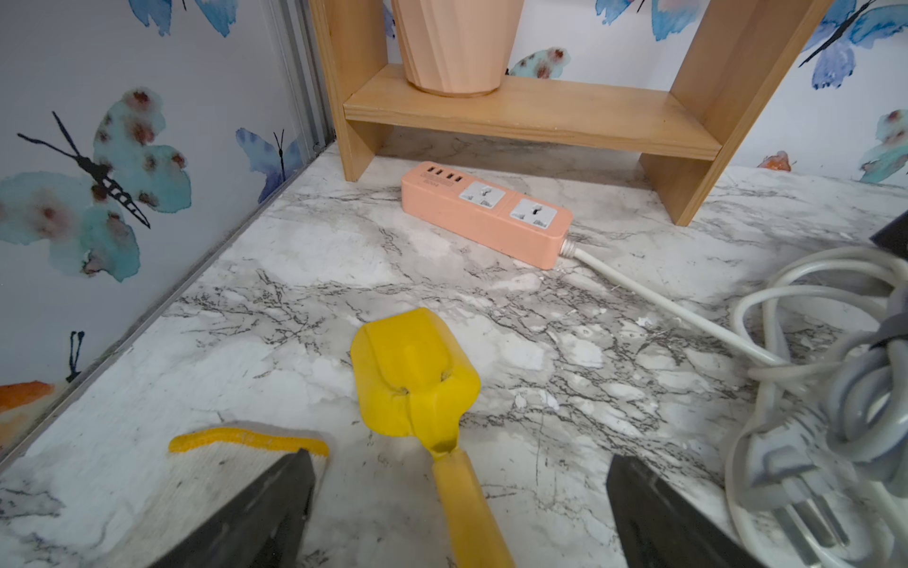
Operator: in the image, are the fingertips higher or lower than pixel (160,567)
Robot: higher
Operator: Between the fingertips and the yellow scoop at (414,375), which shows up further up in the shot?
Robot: the yellow scoop at (414,375)
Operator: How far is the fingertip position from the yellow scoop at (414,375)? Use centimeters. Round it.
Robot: 8
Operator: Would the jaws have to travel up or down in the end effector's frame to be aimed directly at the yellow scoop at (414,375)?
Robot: down
